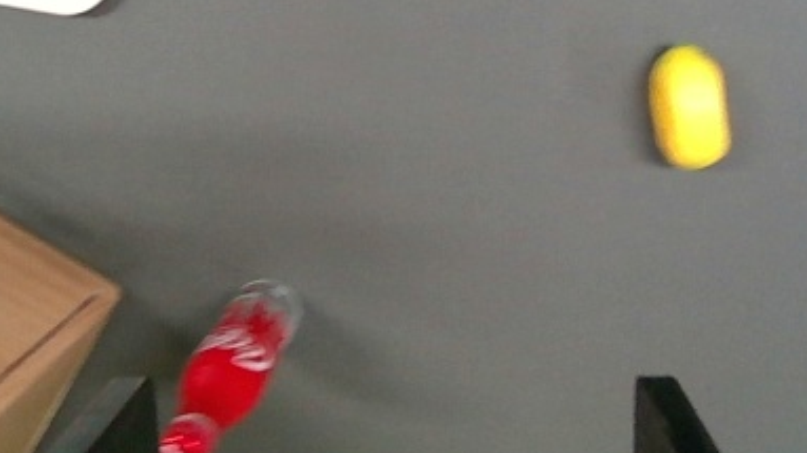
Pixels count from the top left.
### Determine the axial distance between the fingertips and the bottle near <228, 371>.
A: 525 mm
B: 350 mm
B

